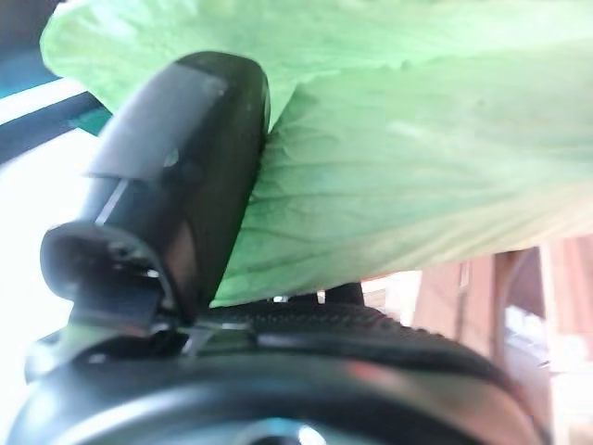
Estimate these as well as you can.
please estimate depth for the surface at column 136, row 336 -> Roughly 5.0 centimetres.
